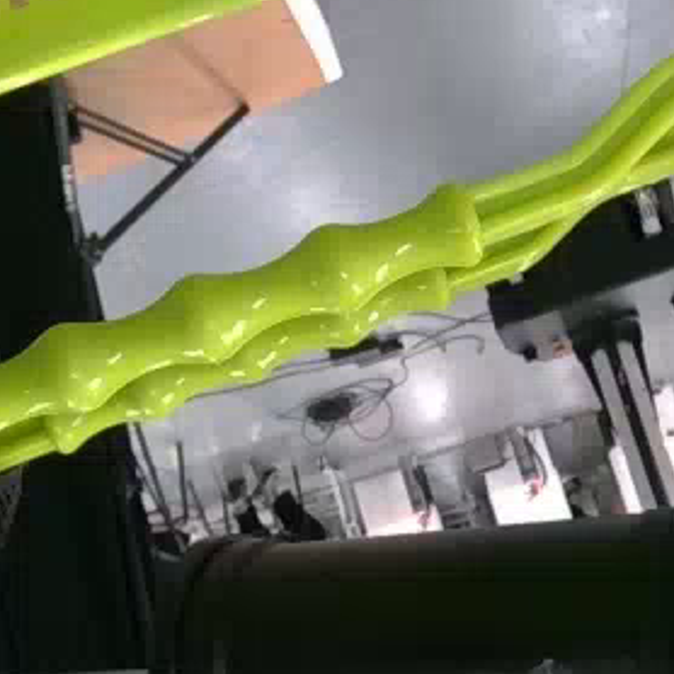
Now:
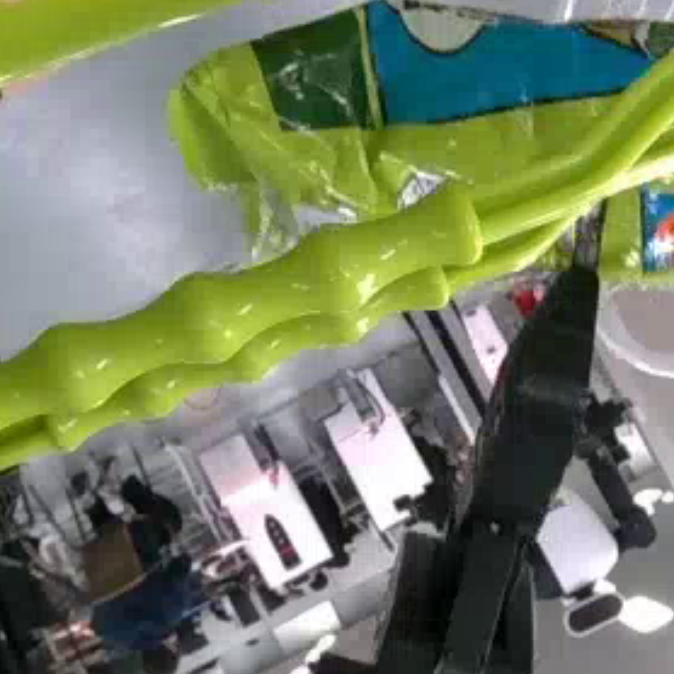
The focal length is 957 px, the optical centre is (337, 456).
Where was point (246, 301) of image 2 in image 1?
moved
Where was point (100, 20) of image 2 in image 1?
moved
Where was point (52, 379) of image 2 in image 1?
moved
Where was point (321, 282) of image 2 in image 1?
moved
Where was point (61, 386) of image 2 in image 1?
moved
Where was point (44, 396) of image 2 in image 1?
moved
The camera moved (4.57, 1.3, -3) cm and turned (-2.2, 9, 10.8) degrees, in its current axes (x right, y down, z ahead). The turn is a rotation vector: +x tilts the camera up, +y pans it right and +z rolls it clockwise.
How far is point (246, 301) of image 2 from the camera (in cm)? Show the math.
Same point in image 1: it moved, so can't triangulate
Estimated depth ~ 14.6 cm
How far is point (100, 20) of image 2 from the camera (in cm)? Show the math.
Same point in image 1: it moved, so can't triangulate
Estimated depth ~ 29.5 cm
